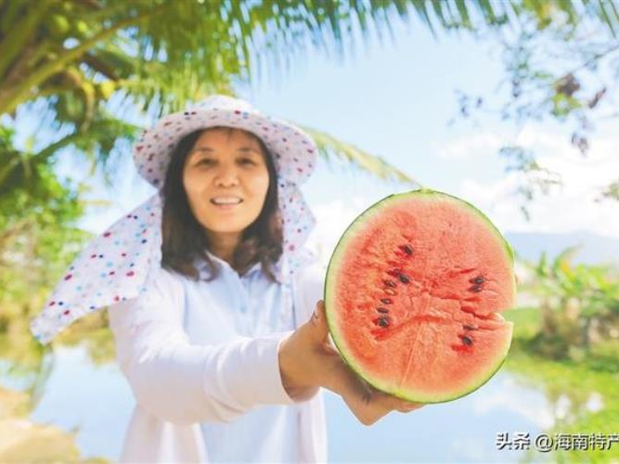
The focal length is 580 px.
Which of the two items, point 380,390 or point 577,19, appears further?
point 577,19

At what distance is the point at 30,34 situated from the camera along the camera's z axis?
3560 millimetres

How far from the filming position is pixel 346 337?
0.68 m

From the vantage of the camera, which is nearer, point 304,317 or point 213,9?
point 304,317

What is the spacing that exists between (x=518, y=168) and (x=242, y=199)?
89.0 inches

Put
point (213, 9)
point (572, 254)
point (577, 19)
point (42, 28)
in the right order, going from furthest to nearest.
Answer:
point (572, 254) → point (42, 28) → point (213, 9) → point (577, 19)

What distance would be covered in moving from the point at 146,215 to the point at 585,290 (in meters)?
7.61

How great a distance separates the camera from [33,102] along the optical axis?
5188 mm

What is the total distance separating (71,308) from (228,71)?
7.70 feet

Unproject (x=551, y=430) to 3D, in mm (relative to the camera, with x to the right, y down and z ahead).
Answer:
(2108, 1724, 4985)

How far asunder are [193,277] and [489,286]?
0.56 metres

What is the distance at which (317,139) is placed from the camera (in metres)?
4.55

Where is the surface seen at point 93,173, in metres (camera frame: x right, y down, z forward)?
(-1.98, -0.54, 5.36)

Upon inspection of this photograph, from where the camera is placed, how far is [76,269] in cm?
104

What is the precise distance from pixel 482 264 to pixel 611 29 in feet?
5.20

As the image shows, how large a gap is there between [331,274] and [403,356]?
0.13m

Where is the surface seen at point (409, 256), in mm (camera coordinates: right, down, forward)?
(130, 32, 747)

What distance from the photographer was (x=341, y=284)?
0.72m

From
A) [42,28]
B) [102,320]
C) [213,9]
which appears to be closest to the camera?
[213,9]

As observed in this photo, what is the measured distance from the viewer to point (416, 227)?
0.75 meters

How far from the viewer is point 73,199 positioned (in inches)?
223

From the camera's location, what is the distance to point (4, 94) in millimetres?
3378

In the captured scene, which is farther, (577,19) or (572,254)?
(572,254)
